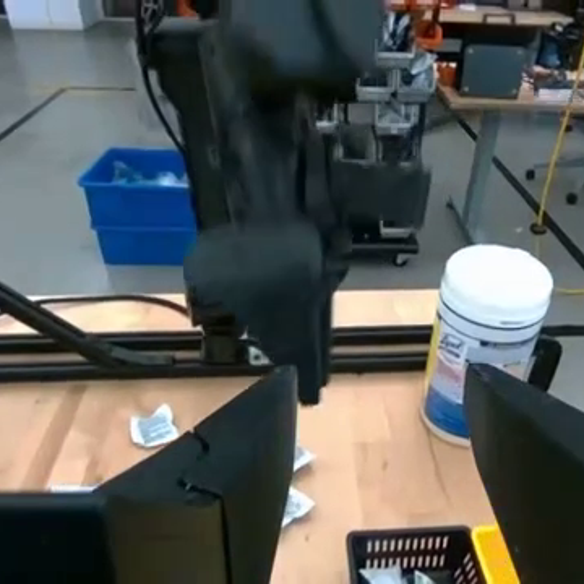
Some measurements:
Moving straight along its axis, the tool tip reaches the level of the white-lidded round jar at x=492, y=339 after 37.5 cm.
Centering the tool tip on the white-lidded round jar at x=492, y=339 calls for a sideways translation of 15.1 cm right.
